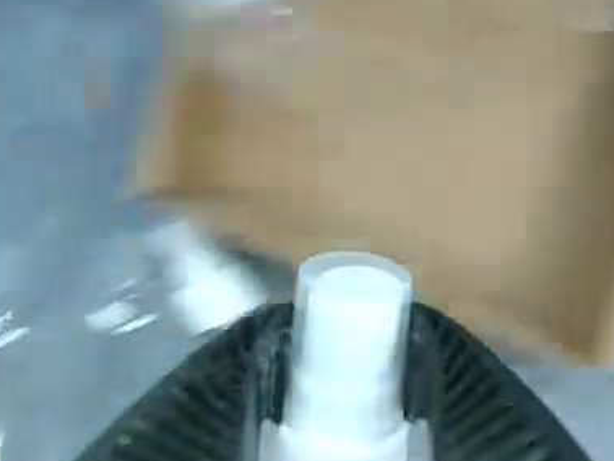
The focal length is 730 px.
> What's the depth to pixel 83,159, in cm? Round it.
26 cm
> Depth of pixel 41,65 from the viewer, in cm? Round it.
26 cm
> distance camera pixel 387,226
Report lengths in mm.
251 mm
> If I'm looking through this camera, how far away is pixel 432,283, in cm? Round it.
25 cm
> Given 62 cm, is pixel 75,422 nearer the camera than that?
yep
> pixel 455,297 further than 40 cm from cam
nope
